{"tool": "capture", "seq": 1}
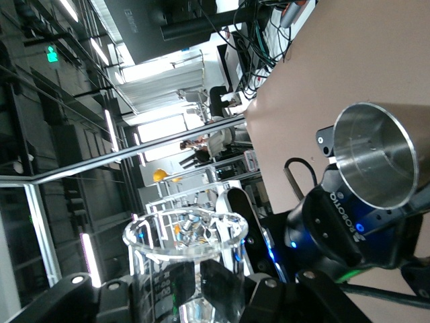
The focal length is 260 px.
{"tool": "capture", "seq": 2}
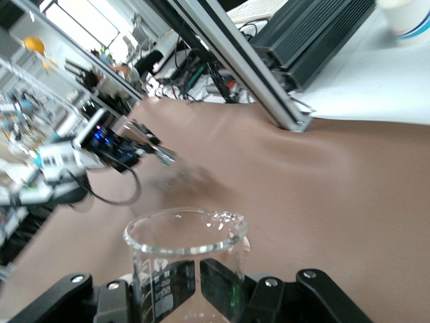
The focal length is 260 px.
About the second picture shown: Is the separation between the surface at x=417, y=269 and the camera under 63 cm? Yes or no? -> Yes
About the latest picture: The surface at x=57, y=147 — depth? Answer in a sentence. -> Seen from the camera, the surface at x=57, y=147 lies at a depth of 51.8 cm.
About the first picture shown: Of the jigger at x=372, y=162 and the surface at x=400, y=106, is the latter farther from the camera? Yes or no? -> No
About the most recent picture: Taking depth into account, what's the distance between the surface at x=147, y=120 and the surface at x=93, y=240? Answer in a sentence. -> Taking depth into account, the surface at x=147, y=120 and the surface at x=93, y=240 are 56.7 cm apart.
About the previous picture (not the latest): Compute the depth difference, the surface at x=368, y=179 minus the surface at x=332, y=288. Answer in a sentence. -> Depth-wise, the surface at x=368, y=179 exceeds the surface at x=332, y=288 by 3.6 cm.
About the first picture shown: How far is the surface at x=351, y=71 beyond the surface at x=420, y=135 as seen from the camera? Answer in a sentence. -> From the viewpoint, the surface at x=351, y=71 is farther than the surface at x=420, y=135 by approximately 39.7 cm.
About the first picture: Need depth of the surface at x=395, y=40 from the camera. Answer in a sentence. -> The camera is separated from the surface at x=395, y=40 by 38.8 cm.
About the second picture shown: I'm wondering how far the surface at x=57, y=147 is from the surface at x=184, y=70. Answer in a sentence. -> As the crow flies, the surface at x=184, y=70 to the surface at x=57, y=147 is 73.1 cm.
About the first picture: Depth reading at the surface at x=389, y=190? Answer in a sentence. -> The distance from the camera to the surface at x=389, y=190 is 12.3 cm.
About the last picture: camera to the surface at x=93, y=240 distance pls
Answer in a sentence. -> Looking through the camera, the surface at x=93, y=240 is about 83.2 cm away.
